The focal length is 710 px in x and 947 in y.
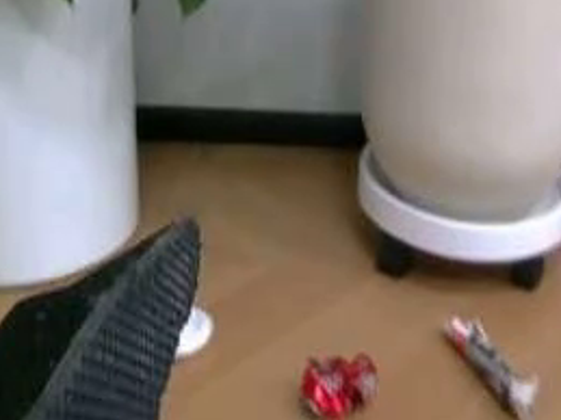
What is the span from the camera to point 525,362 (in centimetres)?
98.1

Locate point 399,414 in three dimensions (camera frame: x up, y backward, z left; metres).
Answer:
(-0.204, -0.909, -0.158)

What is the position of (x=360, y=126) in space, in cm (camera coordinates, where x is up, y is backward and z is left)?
(14.1, -157.4, -18.4)

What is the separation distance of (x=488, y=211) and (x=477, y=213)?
18mm

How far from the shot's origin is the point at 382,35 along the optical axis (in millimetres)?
1086

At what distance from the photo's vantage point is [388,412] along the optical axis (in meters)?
0.914

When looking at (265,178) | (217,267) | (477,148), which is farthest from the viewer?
(265,178)

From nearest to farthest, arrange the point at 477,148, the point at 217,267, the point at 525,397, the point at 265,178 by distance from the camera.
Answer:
1. the point at 525,397
2. the point at 477,148
3. the point at 217,267
4. the point at 265,178

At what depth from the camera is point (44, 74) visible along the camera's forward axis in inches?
42.68

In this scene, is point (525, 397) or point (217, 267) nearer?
point (525, 397)

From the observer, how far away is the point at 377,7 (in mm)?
1089

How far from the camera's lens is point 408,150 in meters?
1.087

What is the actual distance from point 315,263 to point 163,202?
342 mm

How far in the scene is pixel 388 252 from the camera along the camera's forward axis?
117.6 cm

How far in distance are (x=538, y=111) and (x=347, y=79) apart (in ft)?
2.002

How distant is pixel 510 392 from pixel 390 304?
0.888ft

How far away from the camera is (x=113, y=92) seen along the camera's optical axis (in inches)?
46.39

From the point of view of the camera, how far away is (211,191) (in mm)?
1430

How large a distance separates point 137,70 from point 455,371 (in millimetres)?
925

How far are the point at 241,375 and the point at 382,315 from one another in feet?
0.779

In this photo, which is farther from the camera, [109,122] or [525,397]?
[109,122]

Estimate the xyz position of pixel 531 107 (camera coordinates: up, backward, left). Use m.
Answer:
(0.117, -1.001, -0.377)

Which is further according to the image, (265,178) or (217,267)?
(265,178)
